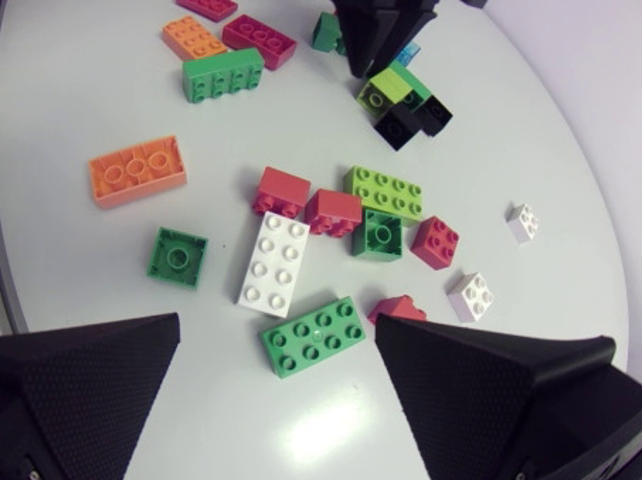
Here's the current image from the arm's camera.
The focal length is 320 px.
[request] I'm curious how long the white brick at (268,289) is.
[reply] 6.2 cm
[request] What's the minimum gripper opening that fits around the white brick at (268,289)?
[reply] 3.0 cm
[request] From this vantage point, how far off is the white brick at (268,289)?
[reply] 19.6 cm
[request] Along the viewing direction, how far away is the square green brick at (176,259)?
[reply] 19.3 cm
[request] Using depth, how far is the white brick at (268,289) from the square green brick at (176,259)?
[reply] 6.0 cm
